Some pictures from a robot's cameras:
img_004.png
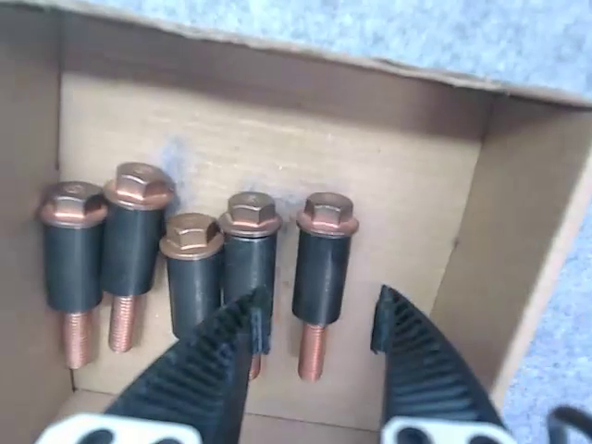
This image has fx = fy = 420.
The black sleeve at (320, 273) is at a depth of 136 millimeters.
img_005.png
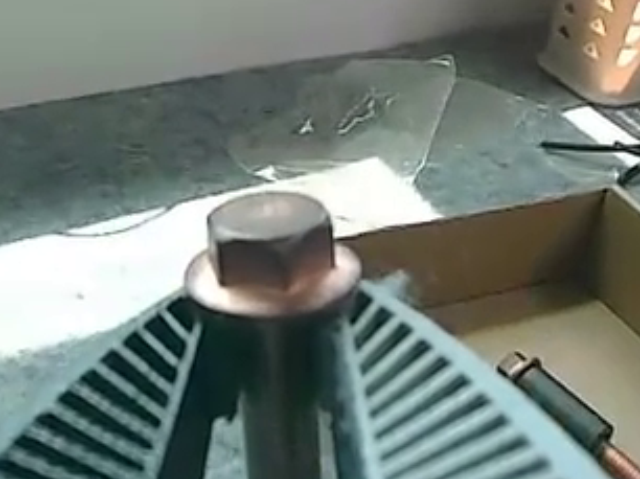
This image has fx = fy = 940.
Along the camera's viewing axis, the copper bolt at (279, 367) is 114 millimeters out.
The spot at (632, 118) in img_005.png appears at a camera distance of 575 millimeters.
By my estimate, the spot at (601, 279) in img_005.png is 422 millimeters from the camera.
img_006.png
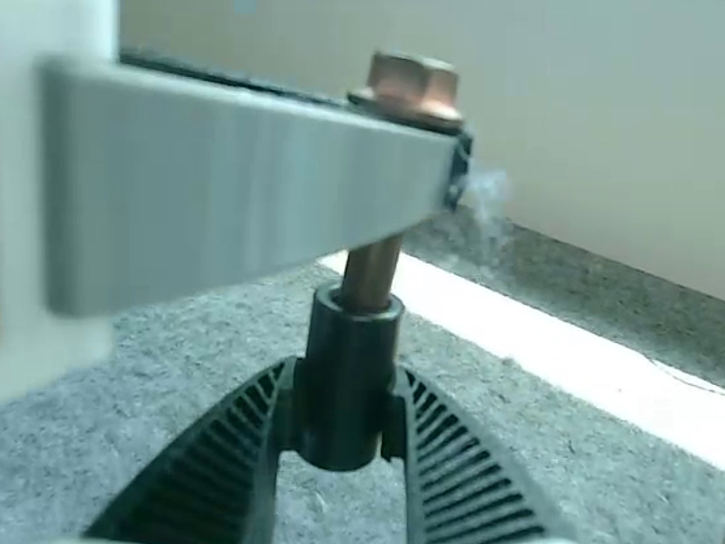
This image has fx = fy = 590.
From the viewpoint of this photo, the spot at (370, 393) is 117 millimeters away.
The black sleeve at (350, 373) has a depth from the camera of 115 millimeters.
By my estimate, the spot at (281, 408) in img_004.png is 182 millimeters from the camera.
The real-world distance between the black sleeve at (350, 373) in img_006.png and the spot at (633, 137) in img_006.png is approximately 382 millimeters.
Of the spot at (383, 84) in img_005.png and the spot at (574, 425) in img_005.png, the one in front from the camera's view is the spot at (574, 425) in img_005.png.
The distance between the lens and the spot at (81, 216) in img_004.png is 131 millimeters.
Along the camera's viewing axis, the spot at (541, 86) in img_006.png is 442 millimeters out.
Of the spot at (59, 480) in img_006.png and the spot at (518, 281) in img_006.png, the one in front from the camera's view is the spot at (59, 480) in img_006.png.
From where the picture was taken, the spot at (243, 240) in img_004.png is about 133 millimeters away.
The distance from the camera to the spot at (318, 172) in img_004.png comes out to 143 millimeters.
